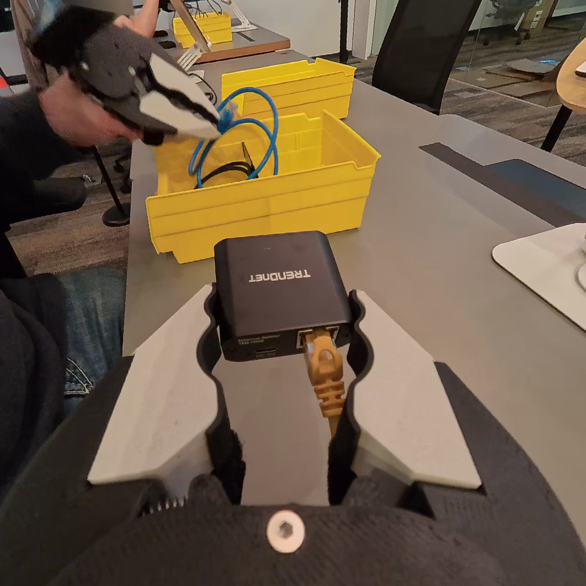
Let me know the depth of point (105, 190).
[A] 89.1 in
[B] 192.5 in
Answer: A
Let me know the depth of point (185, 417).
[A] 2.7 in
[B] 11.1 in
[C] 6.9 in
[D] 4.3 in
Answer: A
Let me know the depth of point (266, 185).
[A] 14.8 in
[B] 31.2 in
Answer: A
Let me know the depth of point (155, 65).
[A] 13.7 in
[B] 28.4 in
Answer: A
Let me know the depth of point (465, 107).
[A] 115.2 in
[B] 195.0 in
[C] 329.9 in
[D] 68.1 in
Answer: A
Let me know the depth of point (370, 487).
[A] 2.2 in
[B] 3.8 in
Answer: A
